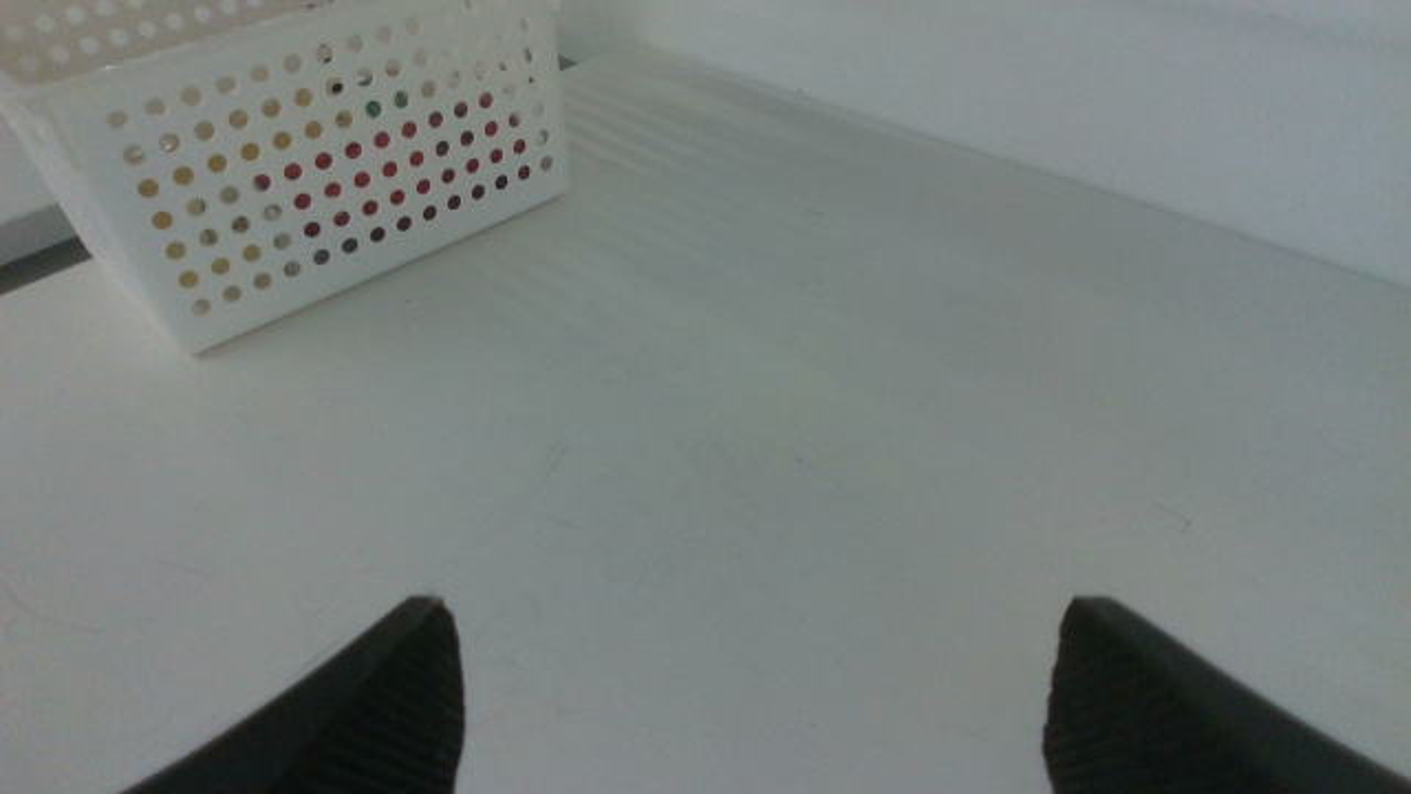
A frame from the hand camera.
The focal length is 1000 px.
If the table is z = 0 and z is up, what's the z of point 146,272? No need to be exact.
around 6 centimetres
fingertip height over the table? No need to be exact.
around 19 centimetres
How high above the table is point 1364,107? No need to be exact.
around 8 centimetres
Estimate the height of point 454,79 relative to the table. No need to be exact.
around 10 centimetres
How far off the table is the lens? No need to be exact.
around 29 centimetres
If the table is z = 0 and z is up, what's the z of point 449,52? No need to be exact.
around 11 centimetres
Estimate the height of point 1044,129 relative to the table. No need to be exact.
around 3 centimetres
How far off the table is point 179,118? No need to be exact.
around 13 centimetres
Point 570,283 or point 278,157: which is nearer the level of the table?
point 570,283
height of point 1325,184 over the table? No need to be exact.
around 4 centimetres
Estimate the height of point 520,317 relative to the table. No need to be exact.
around 0 centimetres
